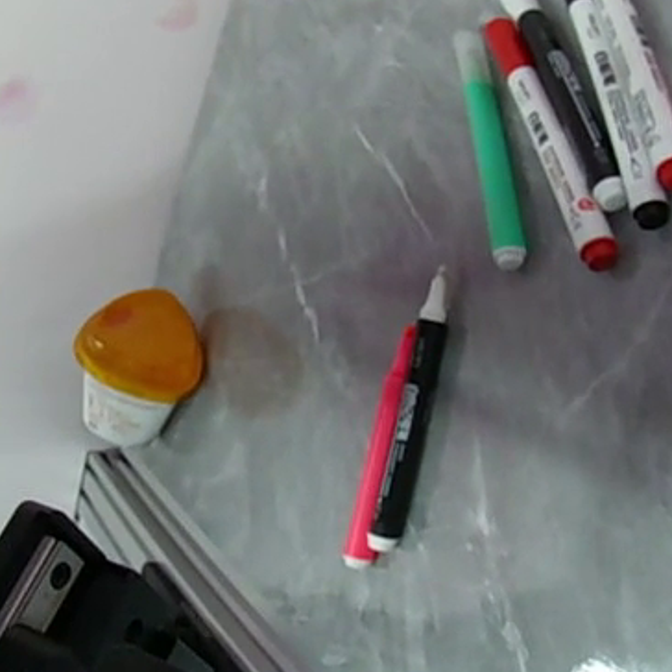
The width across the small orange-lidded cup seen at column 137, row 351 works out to 0.09 m.
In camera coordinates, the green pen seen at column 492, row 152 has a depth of 0.35 m.
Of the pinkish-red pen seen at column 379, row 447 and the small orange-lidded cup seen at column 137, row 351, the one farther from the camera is the small orange-lidded cup.
